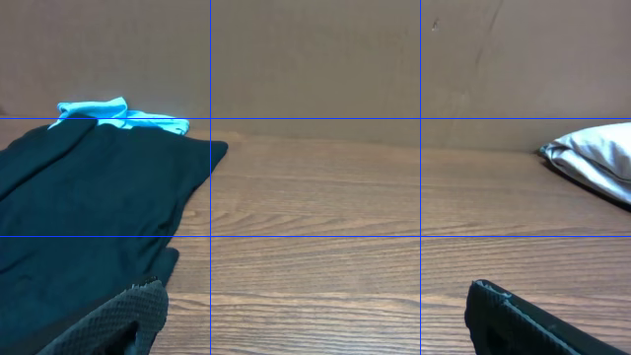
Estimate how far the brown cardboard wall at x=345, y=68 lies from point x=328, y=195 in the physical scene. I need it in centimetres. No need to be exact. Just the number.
24

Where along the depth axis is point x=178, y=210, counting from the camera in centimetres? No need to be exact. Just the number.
37

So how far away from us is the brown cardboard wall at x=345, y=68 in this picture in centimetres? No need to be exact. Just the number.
55

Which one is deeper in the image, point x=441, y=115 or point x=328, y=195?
point x=441, y=115

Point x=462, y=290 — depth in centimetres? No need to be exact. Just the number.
33

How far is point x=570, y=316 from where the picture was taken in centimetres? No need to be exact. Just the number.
31

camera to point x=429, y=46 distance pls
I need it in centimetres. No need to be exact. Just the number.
54

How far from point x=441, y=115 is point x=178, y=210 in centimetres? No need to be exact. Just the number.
50

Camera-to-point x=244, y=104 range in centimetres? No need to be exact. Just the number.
57

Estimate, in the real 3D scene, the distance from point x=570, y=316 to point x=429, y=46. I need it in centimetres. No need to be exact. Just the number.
43

